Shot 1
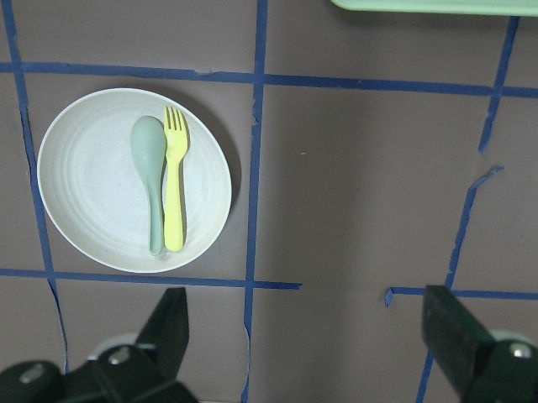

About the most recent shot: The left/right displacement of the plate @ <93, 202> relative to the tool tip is 21.8 centimeters left.
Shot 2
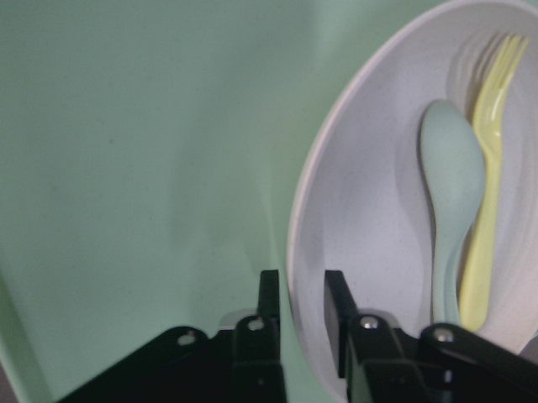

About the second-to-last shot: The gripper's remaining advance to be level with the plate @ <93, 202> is 26.9 centimeters.
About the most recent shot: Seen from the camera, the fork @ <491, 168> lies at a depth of 20.0 centimeters.
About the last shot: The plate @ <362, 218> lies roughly 4.6 centimeters from the fingertips.
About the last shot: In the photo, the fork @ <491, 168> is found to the right of the gripper.
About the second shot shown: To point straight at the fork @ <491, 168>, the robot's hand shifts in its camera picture up.
